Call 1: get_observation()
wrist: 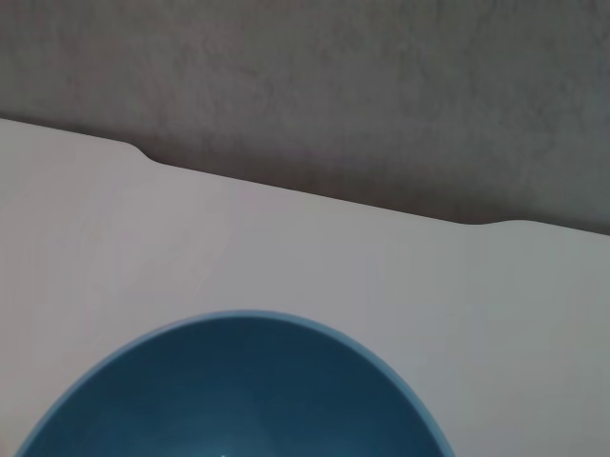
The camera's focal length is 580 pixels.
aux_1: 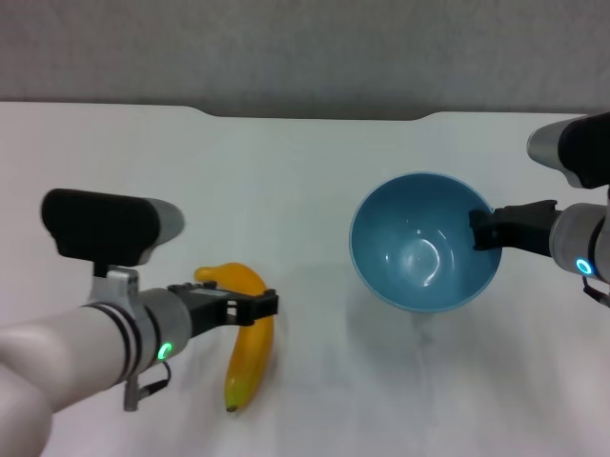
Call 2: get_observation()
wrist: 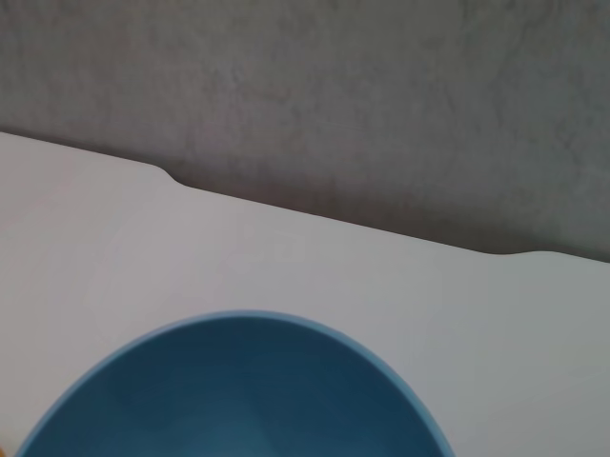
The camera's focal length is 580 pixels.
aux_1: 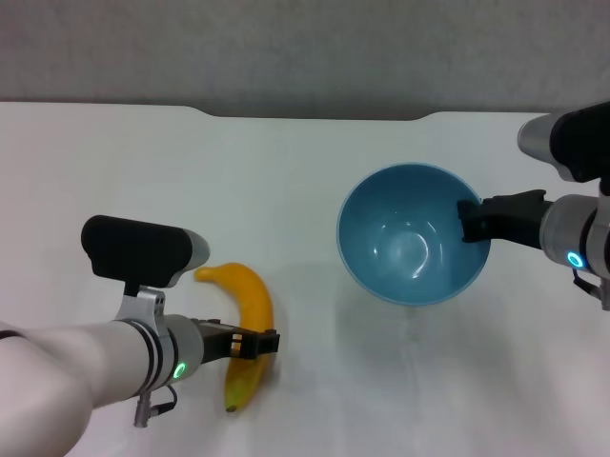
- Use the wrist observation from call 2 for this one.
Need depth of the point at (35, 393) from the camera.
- 38.8 cm
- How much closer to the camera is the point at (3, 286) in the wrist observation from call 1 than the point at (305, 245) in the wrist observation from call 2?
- 7.8 cm
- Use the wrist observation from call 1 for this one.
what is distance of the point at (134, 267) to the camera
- 46.8 cm
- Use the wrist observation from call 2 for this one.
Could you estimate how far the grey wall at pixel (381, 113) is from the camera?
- 50.8 cm
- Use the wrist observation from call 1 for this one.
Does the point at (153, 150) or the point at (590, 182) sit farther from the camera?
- the point at (153, 150)
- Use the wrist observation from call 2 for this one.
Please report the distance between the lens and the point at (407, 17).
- 44.7 cm
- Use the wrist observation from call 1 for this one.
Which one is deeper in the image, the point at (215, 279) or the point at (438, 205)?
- the point at (438, 205)
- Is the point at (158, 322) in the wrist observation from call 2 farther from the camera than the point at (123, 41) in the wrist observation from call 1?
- nope
